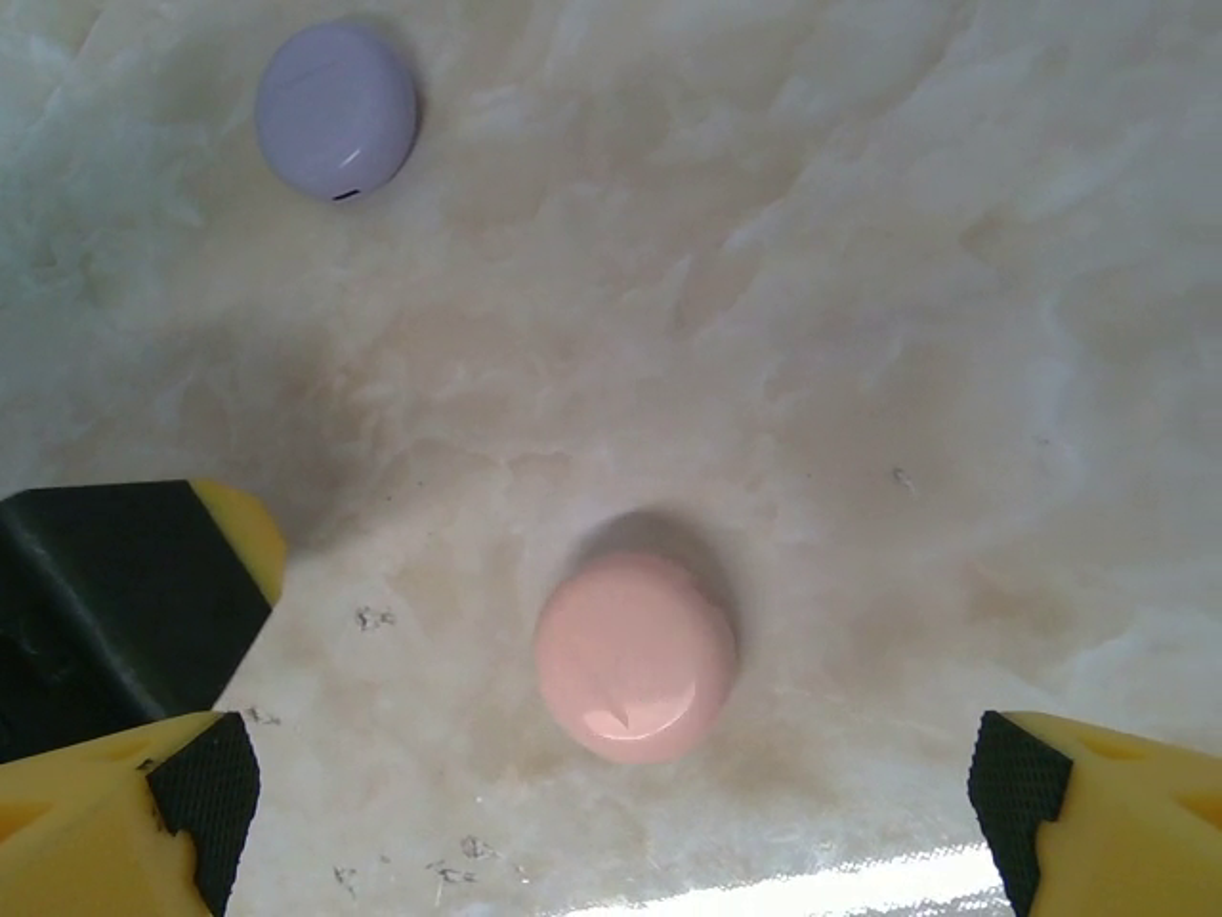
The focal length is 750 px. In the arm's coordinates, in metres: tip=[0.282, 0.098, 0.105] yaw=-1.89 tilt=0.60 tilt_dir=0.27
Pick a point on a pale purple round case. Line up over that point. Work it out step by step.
Pale purple round case: at (337, 90)
Spot straight below the gripper: (754, 625)
Error right in the image ≈ -0.107 m
Error up in the image ≈ 0.144 m
Image right, in the arm's axes = (cos(yaw), sin(yaw)) = (cos(-1.89), sin(-1.89)) = (-0.314, -0.949)
Image up, in the arm's axes = (-sin(yaw), cos(yaw)) = (0.949, -0.314)
Move = error right × image right + error up × image up = -0.107 × (-0.314, -0.949) + 0.144 × (0.949, -0.314) = (0.170, 0.056) m
New position = tip + move = (0.282, 0.098) + (0.170, 0.056) = (0.452, 0.154) m
Distance to move = √(0.170² + 0.056²) = 0.179 m
Already lined up (within 0.02 m)? 0.179 ≥ 0.02, so no
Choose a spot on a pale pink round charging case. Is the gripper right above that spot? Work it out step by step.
Pale pink round charging case: at (634, 650)
Spot straight below the gripper: (754, 625)
Error right in the image ≈ -0.025 m
Error up in the image ≈ -0.004 m
Image right, in the arm's axes = (cos(yaw), sin(yaw)) = (cos(-1.89), sin(-1.89)) = (-0.314, -0.949)
Image up, in the arm's axes = (-sin(yaw), cos(yaw)) = (0.949, -0.314)
Move = error right × image right + error up × image up = -0.025 × (-0.314, -0.949) + (-0.004) × (0.949, -0.314) = (0.004, 0.025) m
New position = tip + move = (0.282, 0.098) + (0.004, 0.025) = (0.286, 0.123) m
Distance to move = √(0.004² + 0.025²) = 0.025 m
Lined up (within 0.02 m)? 0.025 ≥ 0.02, so no
